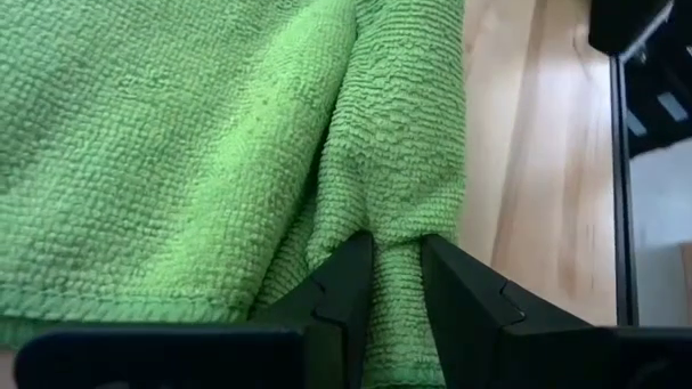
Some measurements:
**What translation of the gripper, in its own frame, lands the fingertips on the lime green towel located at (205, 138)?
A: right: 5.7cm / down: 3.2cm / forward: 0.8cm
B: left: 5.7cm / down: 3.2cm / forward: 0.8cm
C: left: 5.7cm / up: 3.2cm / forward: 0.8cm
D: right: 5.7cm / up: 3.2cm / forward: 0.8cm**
C

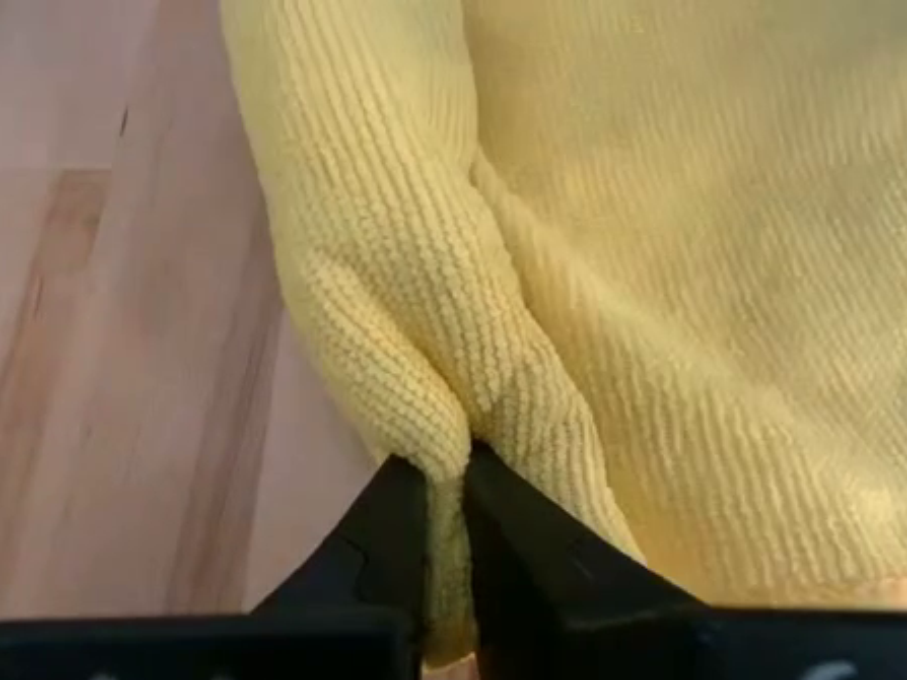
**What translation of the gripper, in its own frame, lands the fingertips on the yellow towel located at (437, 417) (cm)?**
Left: 0.1cm / up: 1.4cm / back: 0.6cm

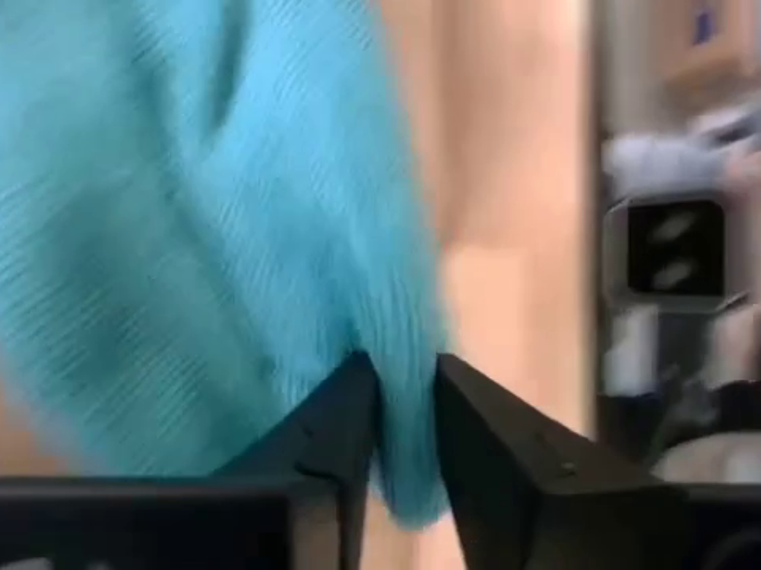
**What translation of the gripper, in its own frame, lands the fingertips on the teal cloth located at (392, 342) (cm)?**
Left: 0.5cm / up: 1.1cm / back: 0.5cm

